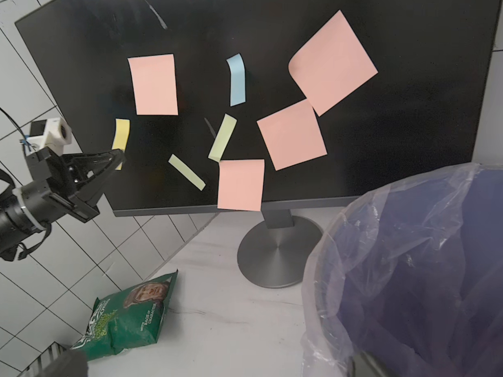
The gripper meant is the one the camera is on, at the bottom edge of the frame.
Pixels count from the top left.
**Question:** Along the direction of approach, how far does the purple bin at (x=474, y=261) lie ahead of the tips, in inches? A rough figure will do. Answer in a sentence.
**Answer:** The axial distance from the jaws to the purple bin at (x=474, y=261) is 7 in.

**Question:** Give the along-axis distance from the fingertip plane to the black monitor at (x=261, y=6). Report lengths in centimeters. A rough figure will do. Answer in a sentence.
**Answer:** The gripper's remaining advance to be level with the black monitor at (x=261, y=6) is 32 cm.

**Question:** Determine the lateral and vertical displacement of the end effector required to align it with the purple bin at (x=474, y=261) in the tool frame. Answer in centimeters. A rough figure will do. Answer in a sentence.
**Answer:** The alignment correction needed for the purple bin at (x=474, y=261) in the gripper's own frame is 27 cm to the right and 9 cm down.

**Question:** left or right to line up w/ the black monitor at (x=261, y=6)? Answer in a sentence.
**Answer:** Compared with the jaws, the black monitor at (x=261, y=6) is off to the right.

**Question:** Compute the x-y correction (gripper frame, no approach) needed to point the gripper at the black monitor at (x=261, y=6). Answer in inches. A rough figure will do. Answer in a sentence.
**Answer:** Aligning the claw with the black monitor at (x=261, y=6) in gripper coordinates takes 2 in to the right and 6 in up.

